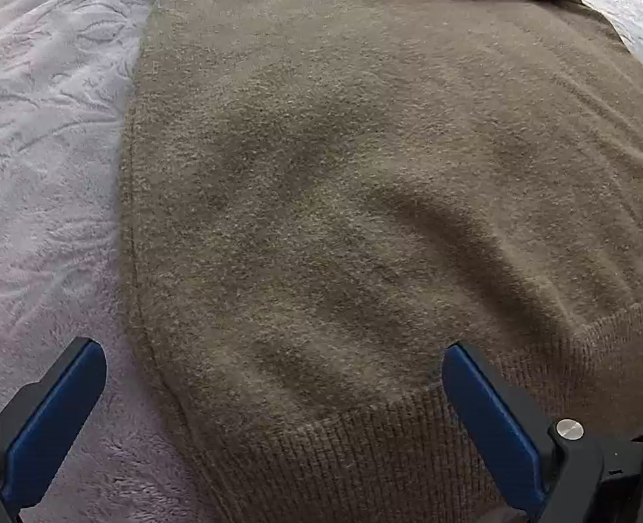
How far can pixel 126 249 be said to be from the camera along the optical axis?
0.126 metres

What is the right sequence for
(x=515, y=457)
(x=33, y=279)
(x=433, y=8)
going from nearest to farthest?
(x=515, y=457) → (x=33, y=279) → (x=433, y=8)

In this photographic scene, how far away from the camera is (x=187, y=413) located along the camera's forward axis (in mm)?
109

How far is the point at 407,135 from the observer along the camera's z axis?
163 millimetres

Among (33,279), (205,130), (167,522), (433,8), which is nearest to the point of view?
(167,522)

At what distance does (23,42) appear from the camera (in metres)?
0.183

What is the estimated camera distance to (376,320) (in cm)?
12.8

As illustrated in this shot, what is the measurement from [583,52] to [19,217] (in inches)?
14.64

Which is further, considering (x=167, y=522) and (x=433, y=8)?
(x=433, y=8)

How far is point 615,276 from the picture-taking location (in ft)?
0.483

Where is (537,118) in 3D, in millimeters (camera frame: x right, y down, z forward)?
(115, -71, 181)

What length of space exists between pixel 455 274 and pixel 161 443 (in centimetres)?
11.1

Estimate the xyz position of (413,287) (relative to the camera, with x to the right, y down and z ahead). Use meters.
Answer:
(0.031, 0.009, 0.133)

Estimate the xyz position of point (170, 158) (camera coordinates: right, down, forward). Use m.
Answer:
(-0.055, -0.038, 0.138)

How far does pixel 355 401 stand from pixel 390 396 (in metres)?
0.011

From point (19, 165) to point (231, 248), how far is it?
106 millimetres

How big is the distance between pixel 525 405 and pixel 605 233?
0.123m

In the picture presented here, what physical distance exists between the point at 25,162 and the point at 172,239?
0.085 m

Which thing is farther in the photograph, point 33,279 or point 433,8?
point 433,8

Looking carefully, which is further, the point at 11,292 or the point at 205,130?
the point at 205,130

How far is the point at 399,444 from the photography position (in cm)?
11.2

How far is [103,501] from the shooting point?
0.310 feet

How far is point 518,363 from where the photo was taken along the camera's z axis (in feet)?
0.419
